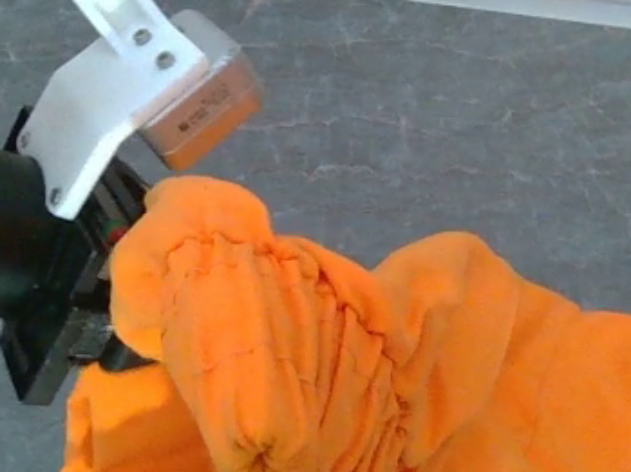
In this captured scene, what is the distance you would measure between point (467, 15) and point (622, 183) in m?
0.164

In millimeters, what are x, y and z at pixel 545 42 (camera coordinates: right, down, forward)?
(157, -132, 496)

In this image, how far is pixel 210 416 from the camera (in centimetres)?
8.9

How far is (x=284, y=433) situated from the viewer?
88 millimetres

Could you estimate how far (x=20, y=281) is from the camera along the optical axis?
8.63 inches

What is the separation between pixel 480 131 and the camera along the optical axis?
467 mm

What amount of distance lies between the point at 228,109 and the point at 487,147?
264 millimetres

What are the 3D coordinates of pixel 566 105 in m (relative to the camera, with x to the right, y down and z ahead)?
(0.163, -0.084, 0.471)

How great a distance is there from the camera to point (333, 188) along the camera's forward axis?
1.495ft

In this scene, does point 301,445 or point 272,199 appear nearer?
point 301,445

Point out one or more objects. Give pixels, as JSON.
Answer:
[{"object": "orange shorts", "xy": [313, 362]}]

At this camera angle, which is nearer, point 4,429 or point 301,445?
point 301,445

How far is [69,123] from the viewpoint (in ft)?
0.744

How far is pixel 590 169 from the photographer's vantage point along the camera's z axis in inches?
17.62

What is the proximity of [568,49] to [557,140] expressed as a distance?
0.247ft

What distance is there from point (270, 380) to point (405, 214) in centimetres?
35.9

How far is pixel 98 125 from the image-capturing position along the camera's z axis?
218 mm

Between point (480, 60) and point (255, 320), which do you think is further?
point (480, 60)
